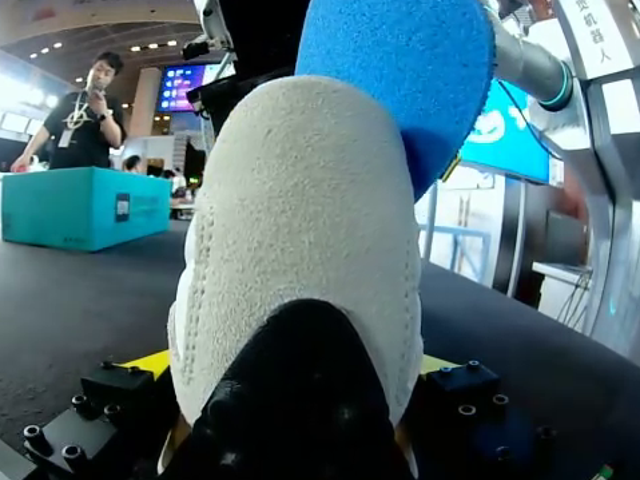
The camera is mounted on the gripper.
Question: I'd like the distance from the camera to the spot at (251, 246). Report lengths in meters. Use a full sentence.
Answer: Along the camera's viewing axis, the spot at (251, 246) is 0.06 meters out.

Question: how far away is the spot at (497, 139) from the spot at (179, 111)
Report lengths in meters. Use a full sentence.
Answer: The distance of the spot at (179, 111) from the spot at (497, 139) is about 6.70 meters.

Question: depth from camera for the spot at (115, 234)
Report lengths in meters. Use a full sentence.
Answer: The picture puts the spot at (115, 234) at a depth of 0.42 meters.

